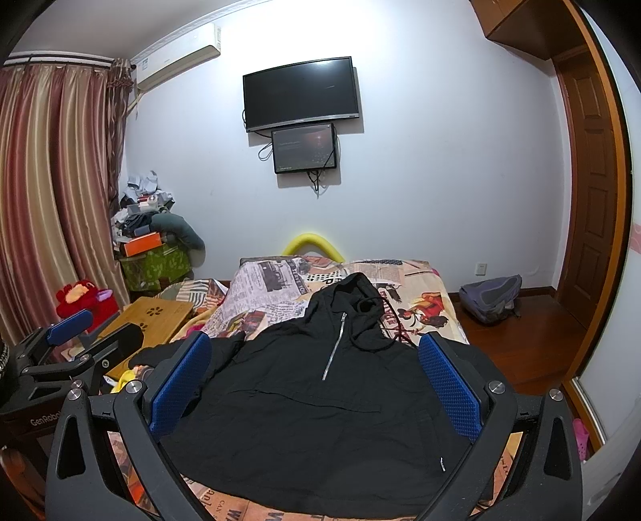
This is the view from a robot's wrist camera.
Tell me how far into the scene the surface at (501,275) sits, measured from the camera. I need it in meters.
Answer: Around 1.504 m.
Tell me how far into the scene the surface at (231,237) sits, measured from the camera. I need it in meters.
Answer: Around 1.795 m.
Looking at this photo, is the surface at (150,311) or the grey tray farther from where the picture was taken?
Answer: No grey tray visible.
Give the pixel coordinates of the grey backpack.
Answer: (491,299)
